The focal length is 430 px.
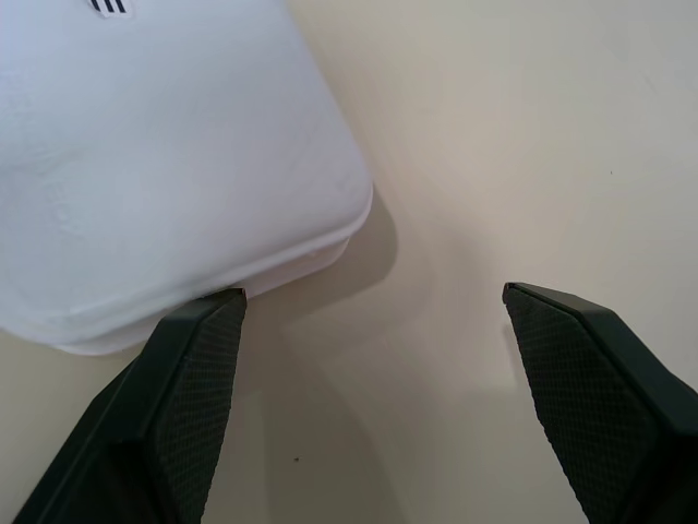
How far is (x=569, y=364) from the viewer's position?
7.4 cm

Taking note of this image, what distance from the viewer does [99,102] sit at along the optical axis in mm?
90

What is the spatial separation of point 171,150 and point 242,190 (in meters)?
0.017

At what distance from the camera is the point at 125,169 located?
0.283ft

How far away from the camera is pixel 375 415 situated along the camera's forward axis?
104 millimetres

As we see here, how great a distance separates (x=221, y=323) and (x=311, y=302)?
0.121ft

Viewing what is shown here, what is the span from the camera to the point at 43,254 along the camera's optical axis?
0.079 metres

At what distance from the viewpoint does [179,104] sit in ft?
0.304

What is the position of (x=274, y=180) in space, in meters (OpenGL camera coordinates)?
(-0.014, 0.017, -0.091)

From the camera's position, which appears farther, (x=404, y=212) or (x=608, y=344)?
(x=404, y=212)

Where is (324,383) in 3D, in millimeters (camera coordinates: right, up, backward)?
(-5, -30, -104)

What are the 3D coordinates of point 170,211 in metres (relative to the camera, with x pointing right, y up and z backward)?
(-0.034, 0.010, -0.085)

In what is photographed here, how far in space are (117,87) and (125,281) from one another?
0.142ft

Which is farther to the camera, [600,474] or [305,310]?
[305,310]

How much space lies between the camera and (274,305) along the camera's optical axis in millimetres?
110

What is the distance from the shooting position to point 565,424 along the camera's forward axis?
7.7 cm

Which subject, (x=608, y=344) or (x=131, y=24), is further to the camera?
(x=131, y=24)

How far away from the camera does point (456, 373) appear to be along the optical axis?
11.1 cm

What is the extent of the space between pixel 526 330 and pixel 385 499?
49 millimetres

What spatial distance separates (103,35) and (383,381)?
103 mm
